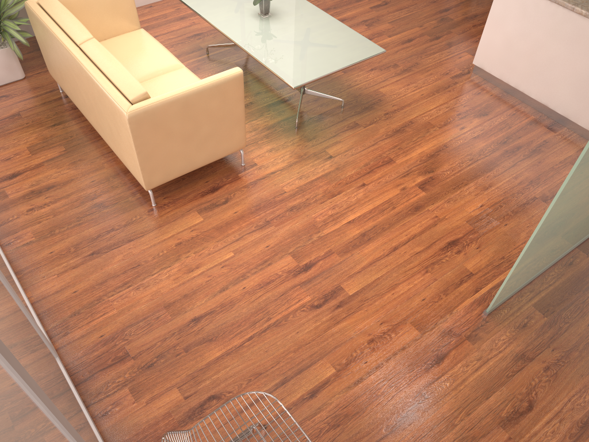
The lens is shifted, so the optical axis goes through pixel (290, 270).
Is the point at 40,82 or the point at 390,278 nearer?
the point at 390,278

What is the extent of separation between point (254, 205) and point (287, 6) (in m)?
2.01

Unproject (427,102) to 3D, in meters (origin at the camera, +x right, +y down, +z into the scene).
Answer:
(1.24, -1.53, 4.63)

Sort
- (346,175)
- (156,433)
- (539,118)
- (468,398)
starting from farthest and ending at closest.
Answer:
(539,118)
(346,175)
(468,398)
(156,433)

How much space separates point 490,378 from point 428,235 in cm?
112

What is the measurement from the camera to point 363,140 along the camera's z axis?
14.0ft

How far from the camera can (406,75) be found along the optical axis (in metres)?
4.90

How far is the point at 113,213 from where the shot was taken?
144 inches

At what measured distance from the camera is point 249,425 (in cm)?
273

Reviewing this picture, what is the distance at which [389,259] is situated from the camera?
347 cm

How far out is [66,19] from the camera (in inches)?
145

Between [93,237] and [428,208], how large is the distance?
241cm

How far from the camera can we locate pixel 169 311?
316cm

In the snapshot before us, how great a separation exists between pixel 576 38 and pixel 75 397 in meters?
4.41

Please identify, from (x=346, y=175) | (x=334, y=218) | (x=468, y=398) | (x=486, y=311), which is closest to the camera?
(x=468, y=398)

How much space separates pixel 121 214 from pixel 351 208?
1.67 m

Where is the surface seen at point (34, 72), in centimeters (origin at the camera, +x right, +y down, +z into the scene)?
(-239, -184, 473)

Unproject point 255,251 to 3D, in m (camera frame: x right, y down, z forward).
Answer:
(-0.24, -0.13, 3.47)

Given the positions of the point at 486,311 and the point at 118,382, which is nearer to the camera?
the point at 118,382

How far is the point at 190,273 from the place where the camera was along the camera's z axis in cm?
335

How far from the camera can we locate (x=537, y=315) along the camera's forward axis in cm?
322

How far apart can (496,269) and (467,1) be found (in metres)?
4.02

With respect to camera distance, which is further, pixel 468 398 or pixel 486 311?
pixel 486 311
